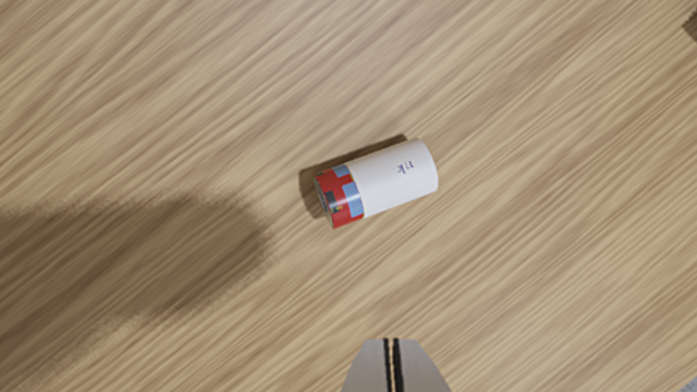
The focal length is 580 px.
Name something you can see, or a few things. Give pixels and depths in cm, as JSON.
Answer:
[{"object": "battery", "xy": [375, 182], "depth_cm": 24.8}]

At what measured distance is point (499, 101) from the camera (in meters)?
0.280

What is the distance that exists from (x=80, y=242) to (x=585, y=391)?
0.306 metres

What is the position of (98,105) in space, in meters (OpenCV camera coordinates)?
(-0.100, -0.036, 0.229)

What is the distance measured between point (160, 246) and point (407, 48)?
0.140 meters

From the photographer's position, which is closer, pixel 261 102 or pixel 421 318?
pixel 261 102

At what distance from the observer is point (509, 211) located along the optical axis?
30.3cm

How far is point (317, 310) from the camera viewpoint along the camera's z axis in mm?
290

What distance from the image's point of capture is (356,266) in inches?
11.33

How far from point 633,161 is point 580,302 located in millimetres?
86

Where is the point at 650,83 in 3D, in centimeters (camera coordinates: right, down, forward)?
(15.4, -5.8, 30.1)

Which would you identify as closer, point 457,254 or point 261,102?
point 261,102

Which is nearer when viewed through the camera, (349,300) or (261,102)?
(261,102)

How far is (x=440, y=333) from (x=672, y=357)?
17.3 centimetres

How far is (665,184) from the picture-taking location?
32.6 centimetres

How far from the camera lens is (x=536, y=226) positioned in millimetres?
311

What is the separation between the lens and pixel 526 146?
0.959 feet

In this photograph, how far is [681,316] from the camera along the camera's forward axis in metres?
0.367
